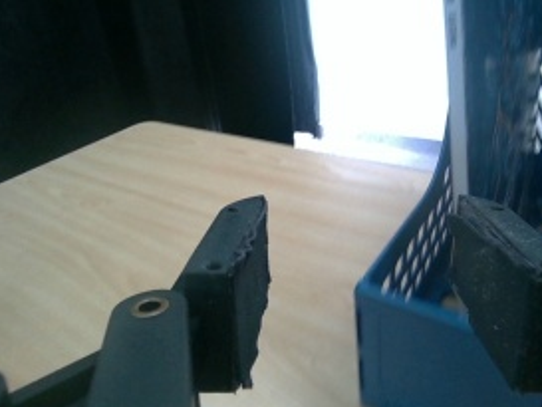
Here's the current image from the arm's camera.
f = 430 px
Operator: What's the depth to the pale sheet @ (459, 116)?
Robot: The pale sheet @ (459, 116) has a depth from the camera of 169 mm.
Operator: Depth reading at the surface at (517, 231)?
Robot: Measured from the camera, the surface at (517, 231) is 78 mm away.
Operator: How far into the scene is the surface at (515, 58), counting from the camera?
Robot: The distance from the camera to the surface at (515, 58) is 228 mm.
